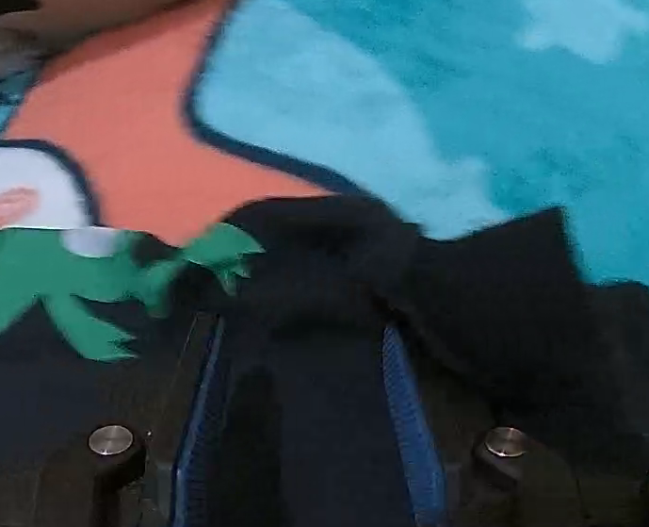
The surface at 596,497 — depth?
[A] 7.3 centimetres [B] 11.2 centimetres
A
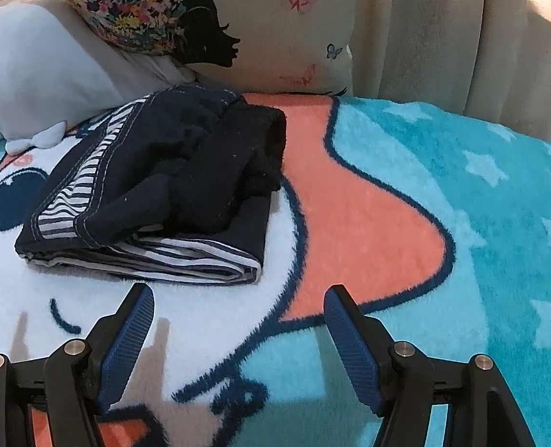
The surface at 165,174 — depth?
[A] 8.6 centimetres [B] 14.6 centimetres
B
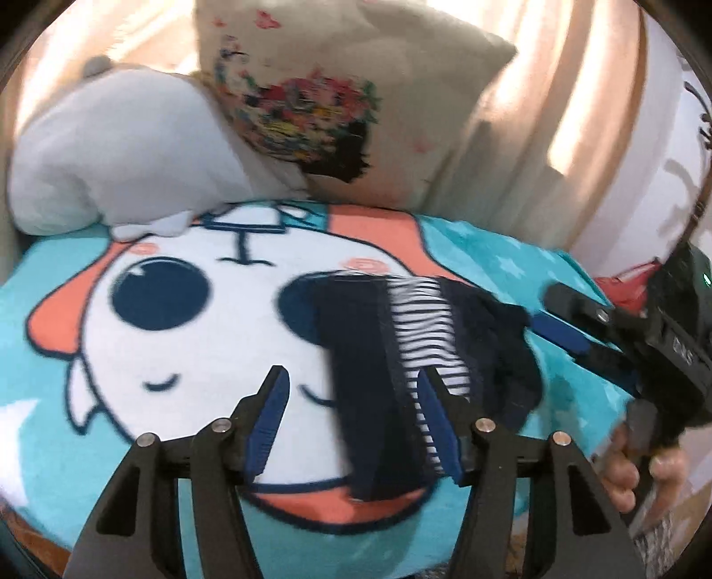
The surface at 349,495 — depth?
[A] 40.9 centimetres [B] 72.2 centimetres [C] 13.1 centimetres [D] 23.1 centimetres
C
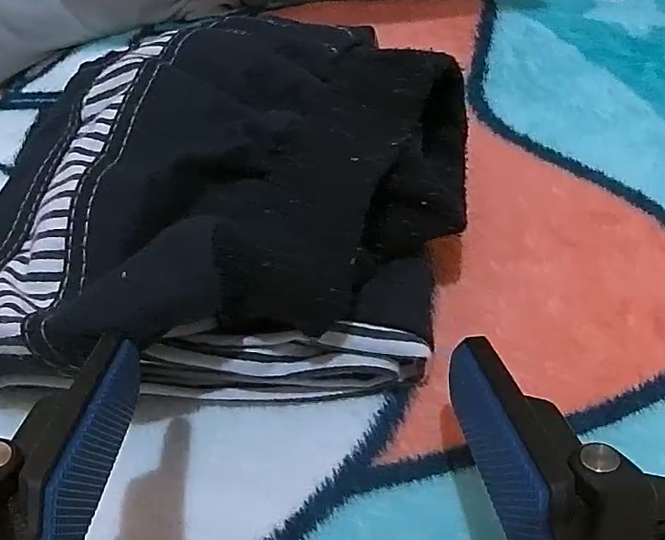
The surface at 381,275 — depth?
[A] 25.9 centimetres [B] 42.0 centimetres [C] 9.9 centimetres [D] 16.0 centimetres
D
